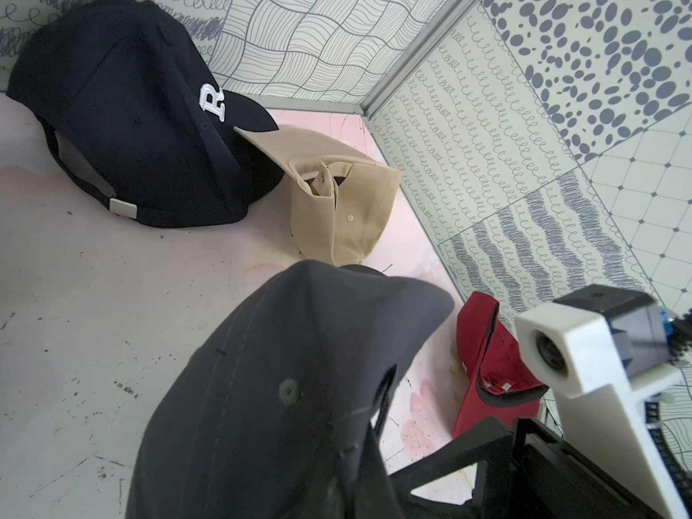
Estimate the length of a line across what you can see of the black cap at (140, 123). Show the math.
Real size ≈ 16.6 cm
Edge pixels: (77, 185), (204, 61)
Size in pixels = sqrt((204 - 77)^2 + (185 - 61)^2) = 177 px
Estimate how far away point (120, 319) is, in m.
0.24
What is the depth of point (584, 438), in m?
0.14
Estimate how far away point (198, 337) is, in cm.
26.9
